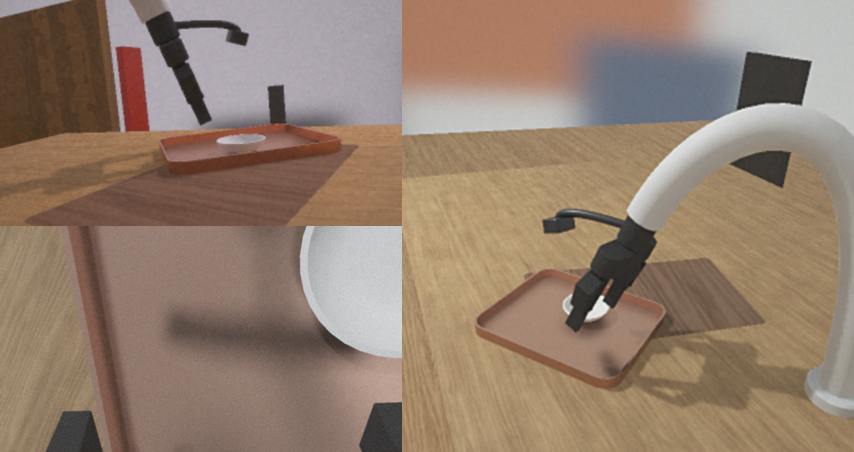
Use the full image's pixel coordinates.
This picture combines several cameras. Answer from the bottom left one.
In gripper-forward terms, how far away is the tray at (215, 343) from the tips (millimetres)? Roughly is fine. Digits only.
Answer:
64
